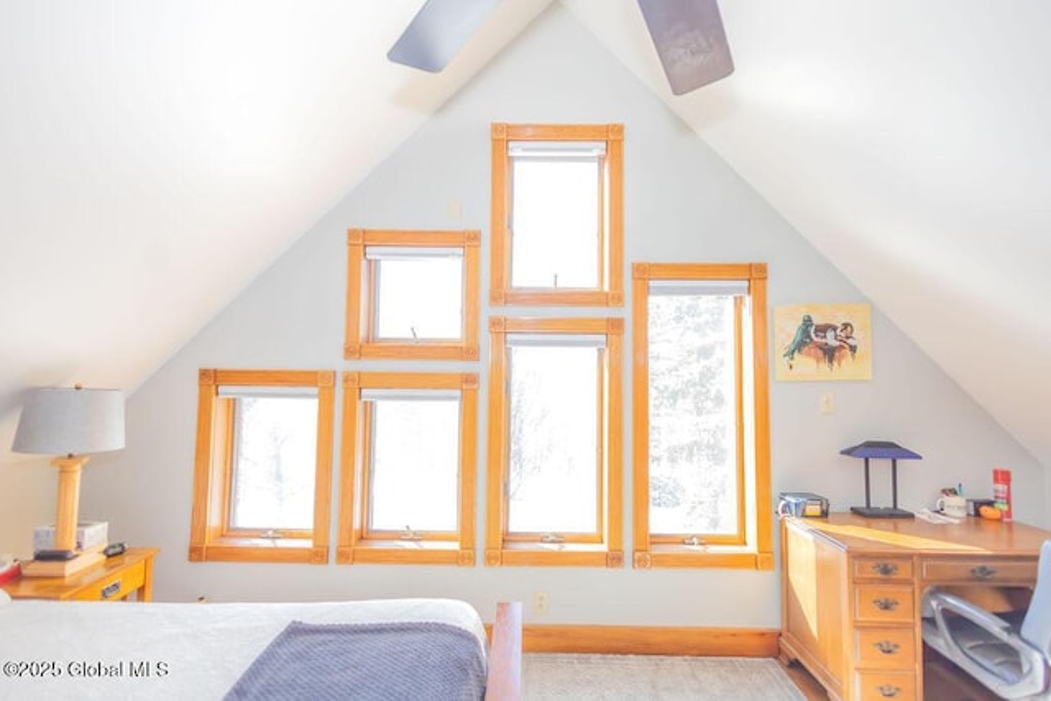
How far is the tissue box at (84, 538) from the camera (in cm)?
215.6
